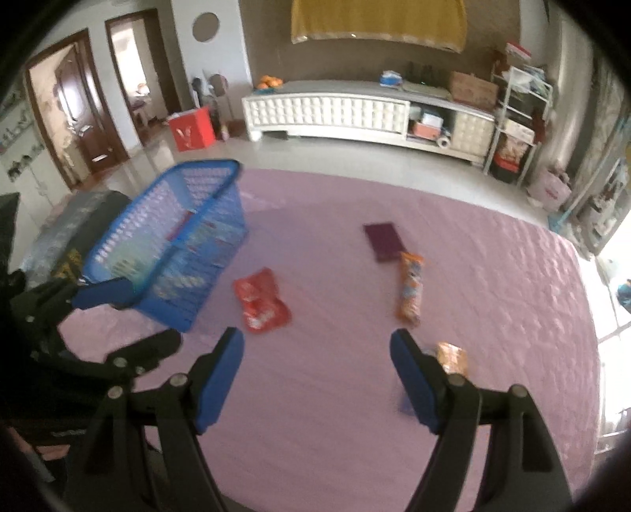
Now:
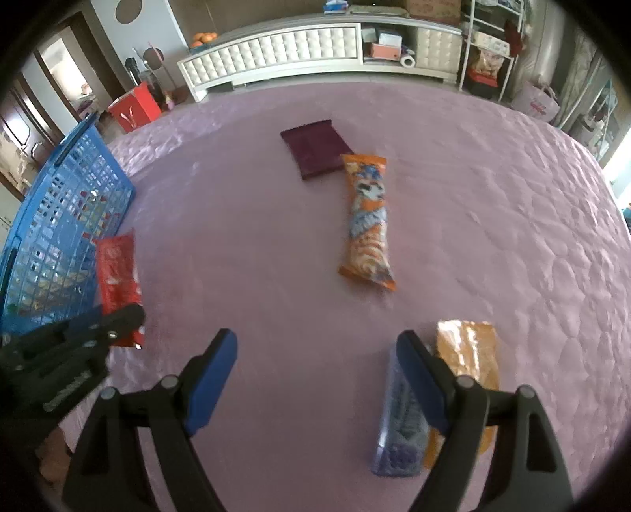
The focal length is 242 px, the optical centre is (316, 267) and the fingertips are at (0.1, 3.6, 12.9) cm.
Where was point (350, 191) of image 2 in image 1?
[402, 273]
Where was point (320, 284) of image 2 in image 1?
[384, 319]
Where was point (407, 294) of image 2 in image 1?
[425, 329]
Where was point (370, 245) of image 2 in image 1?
[412, 303]
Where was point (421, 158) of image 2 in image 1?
[443, 258]
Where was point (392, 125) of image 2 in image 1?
[430, 232]
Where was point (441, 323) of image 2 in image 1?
[439, 343]
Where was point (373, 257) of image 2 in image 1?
[413, 310]
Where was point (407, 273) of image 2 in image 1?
[427, 320]
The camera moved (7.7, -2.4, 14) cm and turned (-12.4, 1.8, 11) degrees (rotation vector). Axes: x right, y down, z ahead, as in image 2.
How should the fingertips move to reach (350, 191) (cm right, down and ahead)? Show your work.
In image 1: (402, 273)
Lens distortion: too large to triangulate
Estimated depth ≈ 15.6 cm
Right of the camera ≈ 2.2 cm
Down from the camera ≈ -5.1 cm
Offset = (right, down, depth) - fingertips = (2.2, -5.1, 15.6) - (0.1, 3.6, 12.9) = (2.1, -8.7, 2.7) cm
Would closing now pinch that exact spot? no
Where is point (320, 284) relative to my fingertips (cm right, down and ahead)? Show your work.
In image 1: (384, 319)
Lens distortion: too large to triangulate
Estimated depth ≈ 15.3 cm
Right of the camera = (x - centre x) × depth / focal length = (320 - 316) × 15.3 / 242 = 0.3 cm
Down from the camera = (y - centre y) × depth / focal length = (284 - 267) × 15.3 / 242 = 1.1 cm
Offset = (right, down, depth) - fingertips = (0.3, 1.1, 15.3) - (0.1, 3.6, 12.9) = (0.2, -2.5, 2.4) cm
Would closing now pinch that exact spot? no
